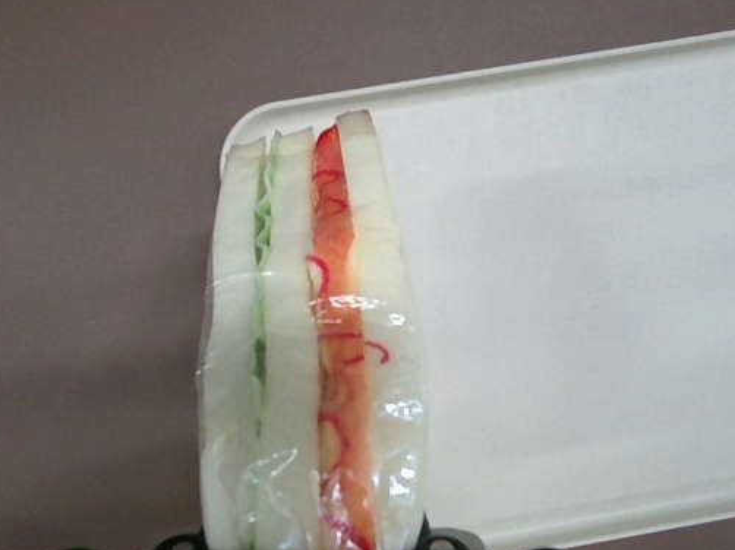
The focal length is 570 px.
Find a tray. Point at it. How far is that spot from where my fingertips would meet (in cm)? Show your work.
Where the fingertips would meet: pixel (326, 501), depth ≈ 16.3 cm
Tray: pixel (617, 212), depth ≈ 31.1 cm
Forward = object depth - fingertip depth = 31.1 - 16.3 = 14.8 cm
Right of the fingertips ≈ 14.9 cm
Down from the fingertips ≈ -11.1 cm
Distance = sqrt(forward^2 + right^2 + down^2) = sqrt(14.8^2 + 14.9^2 + (-11.1)^2) = 23.8 cm
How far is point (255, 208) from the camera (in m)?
0.150
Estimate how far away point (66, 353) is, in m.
0.310
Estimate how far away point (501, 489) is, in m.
0.328
